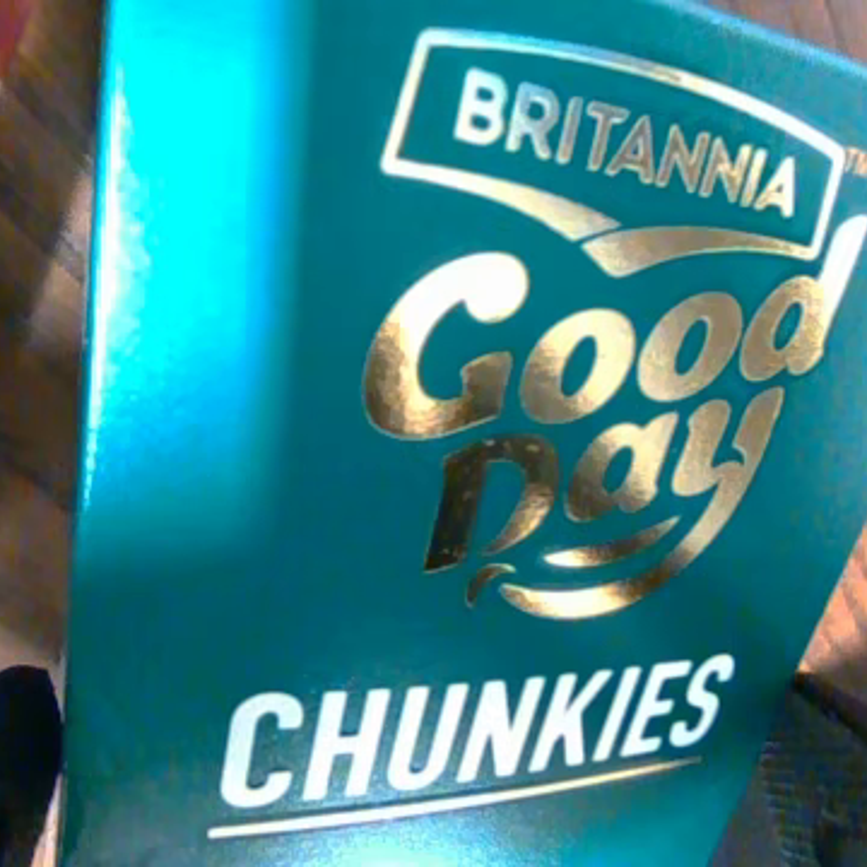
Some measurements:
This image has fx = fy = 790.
* **the teal cardboard cookie box at <540, 254> left-right relation to gripper:** Right
* **gripper line to the teal cardboard cookie box at <540, 254>, vertical (wrist cam):** 6 cm up
